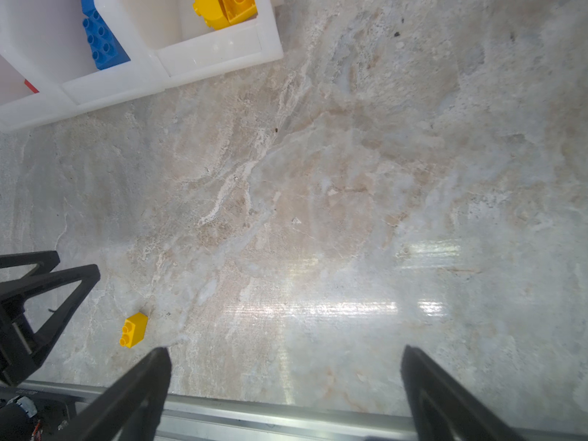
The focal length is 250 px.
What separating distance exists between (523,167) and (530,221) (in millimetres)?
39

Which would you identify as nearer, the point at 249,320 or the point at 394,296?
the point at 394,296

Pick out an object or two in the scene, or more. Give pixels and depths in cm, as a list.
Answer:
- containers [215,54]: 20.7 cm
- aluminium rail [295,413]: 26.1 cm

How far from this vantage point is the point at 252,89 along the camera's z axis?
0.239 meters

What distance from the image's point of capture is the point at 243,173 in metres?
0.250

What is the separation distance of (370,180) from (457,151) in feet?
0.224

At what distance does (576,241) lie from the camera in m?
0.185

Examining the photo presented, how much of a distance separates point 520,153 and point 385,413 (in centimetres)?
23.8

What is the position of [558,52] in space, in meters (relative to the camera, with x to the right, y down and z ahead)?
(0.184, -0.110, 0.177)

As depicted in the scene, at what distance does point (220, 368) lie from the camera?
0.923 ft

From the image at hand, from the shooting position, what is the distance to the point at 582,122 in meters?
0.178

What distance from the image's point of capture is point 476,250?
20.3 centimetres

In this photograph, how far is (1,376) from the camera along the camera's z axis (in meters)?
0.168

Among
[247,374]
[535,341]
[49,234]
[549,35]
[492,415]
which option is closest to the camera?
[492,415]

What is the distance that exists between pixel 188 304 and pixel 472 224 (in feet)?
0.959

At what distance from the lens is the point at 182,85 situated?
0.258 m

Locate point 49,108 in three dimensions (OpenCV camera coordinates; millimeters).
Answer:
(-265, -114, 261)

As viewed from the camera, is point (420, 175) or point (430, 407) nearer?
point (430, 407)
